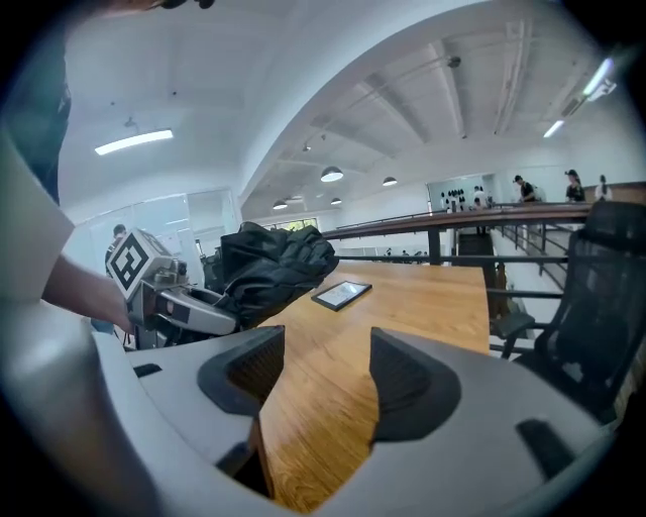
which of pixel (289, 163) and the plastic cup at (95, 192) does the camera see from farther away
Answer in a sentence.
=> I'd need a view that shows the plastic cup, and this one doesn't.
Tell me the distance from the viewpoint to the dark metal railing at (444, 217). Use metres. Tell me briefly.
=> Roughly 0.64 m.
